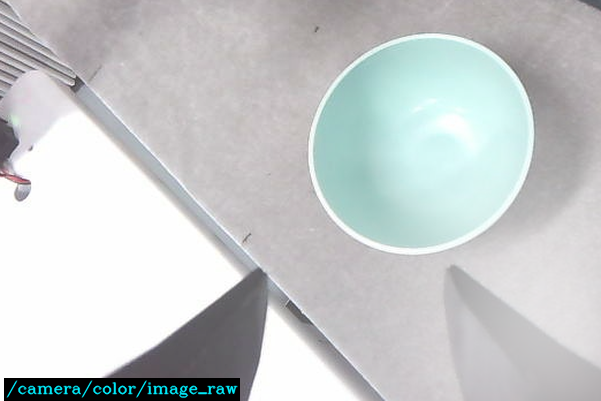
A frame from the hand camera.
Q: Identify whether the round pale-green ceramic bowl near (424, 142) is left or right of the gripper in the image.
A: Should be right.
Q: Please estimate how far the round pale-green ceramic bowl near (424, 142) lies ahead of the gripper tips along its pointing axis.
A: 20.1 cm ahead.
